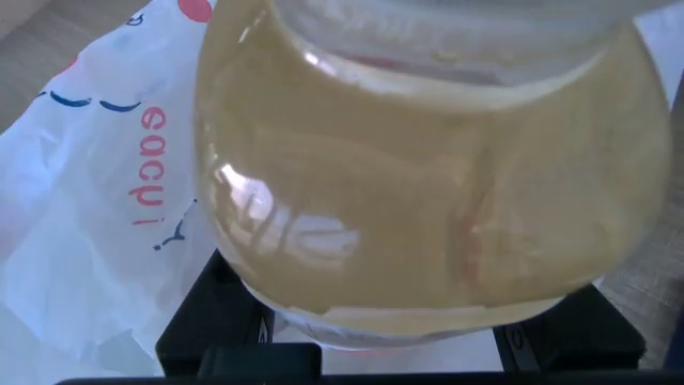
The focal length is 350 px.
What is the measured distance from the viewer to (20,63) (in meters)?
0.374

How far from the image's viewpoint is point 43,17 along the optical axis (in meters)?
0.414

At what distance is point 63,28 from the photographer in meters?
0.393

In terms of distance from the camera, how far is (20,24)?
0.405 metres
